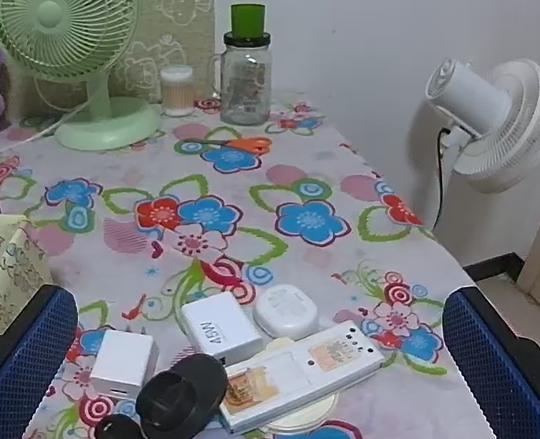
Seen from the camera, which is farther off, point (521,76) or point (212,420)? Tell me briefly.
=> Of the two, point (521,76) and point (212,420), the farther is point (521,76).
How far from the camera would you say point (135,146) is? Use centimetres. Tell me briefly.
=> The distance from the camera to point (135,146) is 61.1 centimeters.
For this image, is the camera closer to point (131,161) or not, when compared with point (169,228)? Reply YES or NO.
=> NO
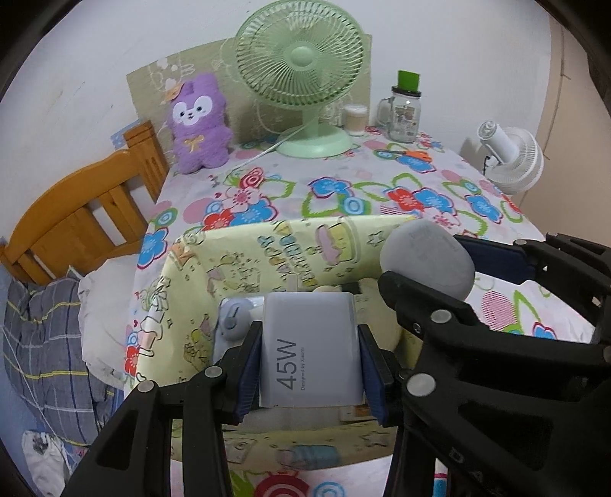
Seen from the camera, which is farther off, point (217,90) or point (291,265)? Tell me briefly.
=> Of the two, point (217,90) and point (291,265), the farther is point (217,90).
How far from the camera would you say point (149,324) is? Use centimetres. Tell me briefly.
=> The distance from the camera to point (149,324) is 12.1 centimeters.
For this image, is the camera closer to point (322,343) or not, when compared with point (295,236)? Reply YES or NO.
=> YES
